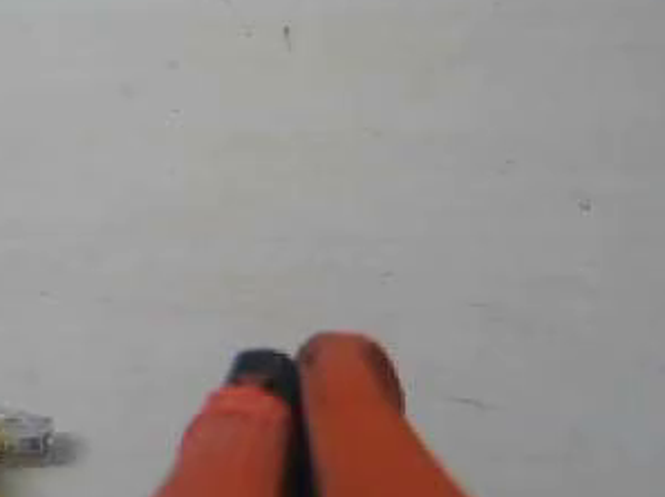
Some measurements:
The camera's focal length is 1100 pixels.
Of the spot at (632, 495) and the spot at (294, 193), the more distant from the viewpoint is the spot at (294, 193).
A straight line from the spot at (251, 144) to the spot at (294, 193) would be 3.9 centimeters long.
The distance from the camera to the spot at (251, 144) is 45.4 centimeters.
